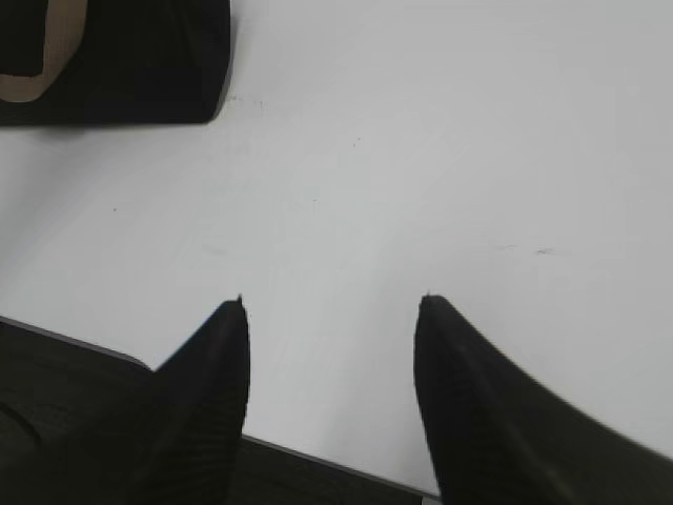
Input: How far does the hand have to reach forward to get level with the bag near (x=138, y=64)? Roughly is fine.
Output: approximately 31 cm
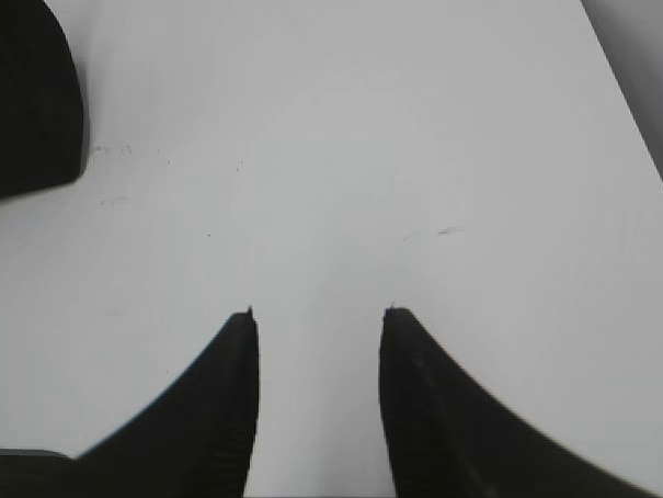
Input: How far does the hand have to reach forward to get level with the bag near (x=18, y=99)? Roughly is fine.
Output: approximately 27 cm
